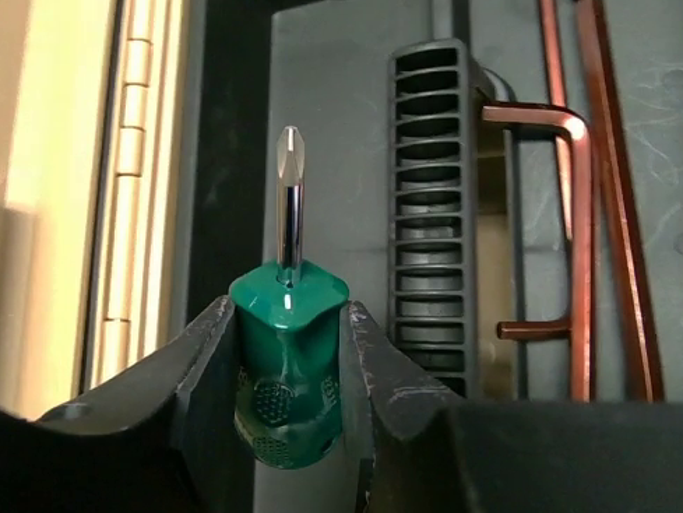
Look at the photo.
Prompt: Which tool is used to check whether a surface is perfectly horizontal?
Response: A spirit level.

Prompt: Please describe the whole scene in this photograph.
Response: A dark gripper holds a short green-handled screwdriver with its metal tip pointing away from the gripper. Beside it are a dark slotted holder and several copper-coloured bent rods resting on a grey surface. A pale, cream-coloured structure with a hinge-like edge runs along the left side.

Prompt: If you stretched a string from the surface at (402, 168) straight to the slotted divider at (432, 215), how long would it be? A rough figure will do. Don't use digits.
Response: two centimetres

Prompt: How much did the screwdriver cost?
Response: The price of the screwdriver cannot be determined from the photograph.

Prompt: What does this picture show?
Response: The picture shows a gripper holding a small green screwdriver near a slotted holder and copper-coloured rods.

Prompt: Can you tell how far the stubby green-handled screwdriver at (287, 371) is from the camera? A rough figure will do. Don't use digits.
Response: twelve centimetres

Prompt: Which is closest to the camera between the point at (335, 105) and the slotted divider at (432, 215)?
Response: the slotted divider

